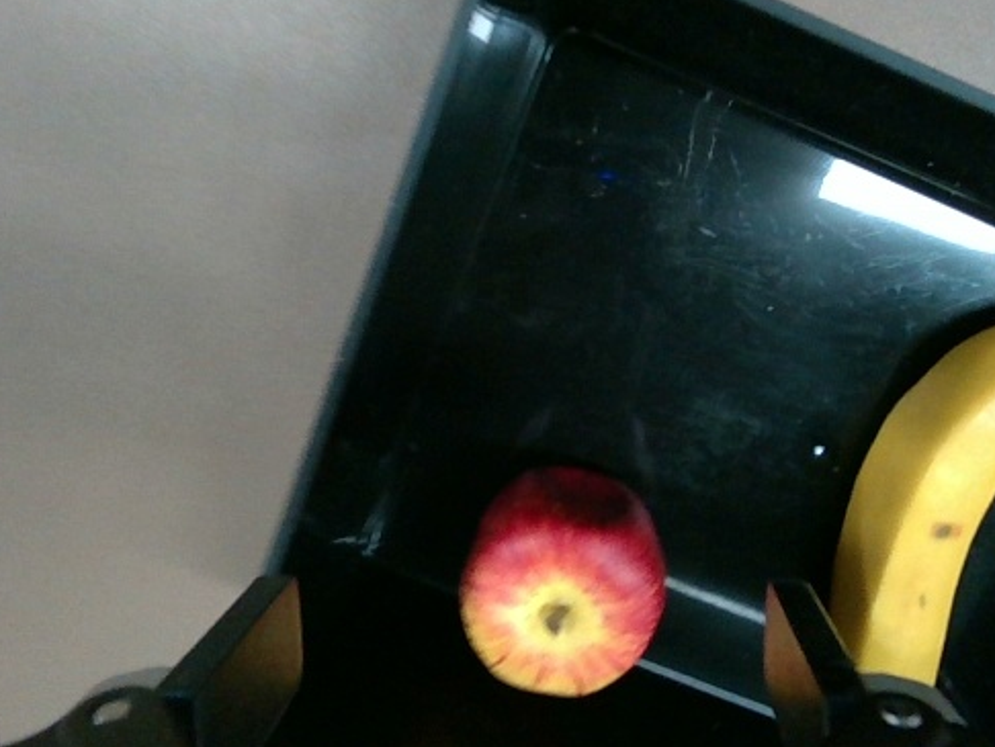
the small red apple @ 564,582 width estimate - 0.064 metres.
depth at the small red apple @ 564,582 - 0.249 metres.
